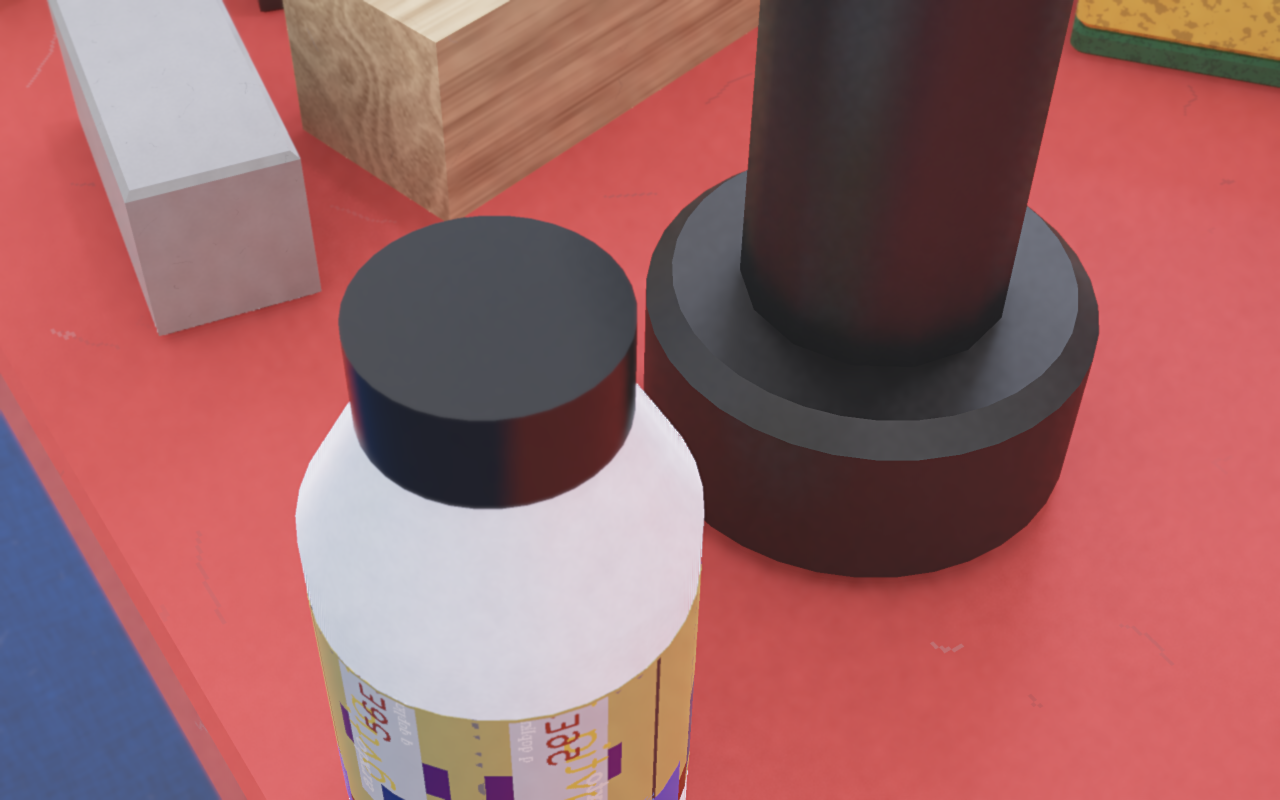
Prompt: 0.11 m — is the bottle at pixel (502, 529) closer than that to the camera? (Y/N)
Response: N.

Prompt: Would the block at pixel (189, 157) be more than 0.4 m from the camera in this shot? (Y/N)
Response: N.

Prompt: From this vantage point, how far off is the surface at (210, 269)? A rough figure will do.
Response: 0.30 m.

Prompt: Check which of the surface at (1271, 43) and the surface at (306, 493) is farther from the camera.
Response: The surface at (1271, 43).

